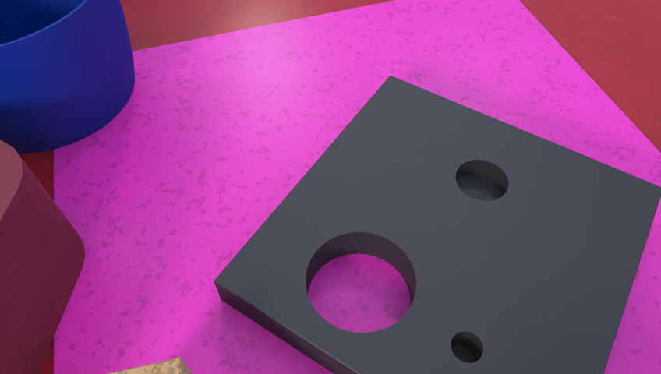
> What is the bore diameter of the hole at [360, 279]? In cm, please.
5.2
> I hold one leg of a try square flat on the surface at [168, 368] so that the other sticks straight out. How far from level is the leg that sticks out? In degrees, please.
90
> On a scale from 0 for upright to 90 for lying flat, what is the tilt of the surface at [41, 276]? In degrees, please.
0
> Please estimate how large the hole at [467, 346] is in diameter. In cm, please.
1.4
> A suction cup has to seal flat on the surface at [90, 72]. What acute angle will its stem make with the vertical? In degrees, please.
86
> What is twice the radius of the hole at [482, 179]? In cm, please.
2.8
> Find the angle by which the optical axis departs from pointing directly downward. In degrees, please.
37
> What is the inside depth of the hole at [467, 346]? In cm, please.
1.7
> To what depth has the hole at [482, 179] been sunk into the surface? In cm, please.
1.2
